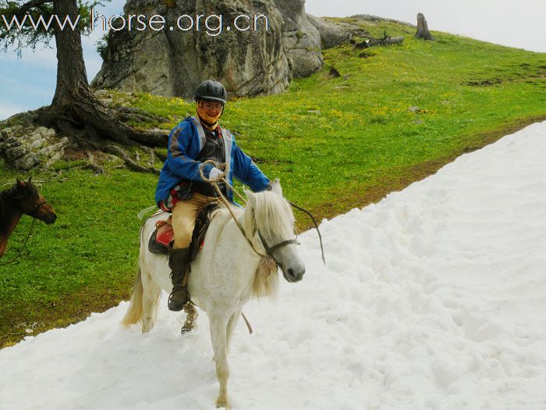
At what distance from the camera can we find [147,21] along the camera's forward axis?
116 ft

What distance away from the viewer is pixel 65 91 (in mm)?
17531

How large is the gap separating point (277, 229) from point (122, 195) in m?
11.1

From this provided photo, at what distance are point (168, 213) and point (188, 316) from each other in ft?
6.01

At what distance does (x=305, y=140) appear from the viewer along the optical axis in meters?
21.9

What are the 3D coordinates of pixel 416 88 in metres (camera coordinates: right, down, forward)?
(11.79, -9.58, 34.09)

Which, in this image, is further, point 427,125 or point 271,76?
point 271,76

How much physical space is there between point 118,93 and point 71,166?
1126cm

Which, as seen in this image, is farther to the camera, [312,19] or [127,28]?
[312,19]

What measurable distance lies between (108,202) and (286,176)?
6939 mm

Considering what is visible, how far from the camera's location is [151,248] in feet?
19.1

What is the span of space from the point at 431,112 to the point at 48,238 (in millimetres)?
23579

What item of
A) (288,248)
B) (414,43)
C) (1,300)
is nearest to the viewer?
(288,248)

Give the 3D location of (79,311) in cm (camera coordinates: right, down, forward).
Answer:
(-391, 215, 834)

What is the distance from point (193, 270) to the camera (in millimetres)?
5484

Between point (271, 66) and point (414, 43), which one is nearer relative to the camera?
point (271, 66)

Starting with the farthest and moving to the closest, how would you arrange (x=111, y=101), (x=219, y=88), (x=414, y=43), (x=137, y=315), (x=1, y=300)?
(x=414, y=43)
(x=111, y=101)
(x=1, y=300)
(x=137, y=315)
(x=219, y=88)

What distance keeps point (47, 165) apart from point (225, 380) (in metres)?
13.4

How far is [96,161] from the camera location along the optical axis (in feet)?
54.0

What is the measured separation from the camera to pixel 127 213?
13.0 metres

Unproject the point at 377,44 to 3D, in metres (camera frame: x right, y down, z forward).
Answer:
(13.30, -20.27, 52.47)

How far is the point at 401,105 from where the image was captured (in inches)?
1139

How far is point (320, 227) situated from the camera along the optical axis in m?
11.4
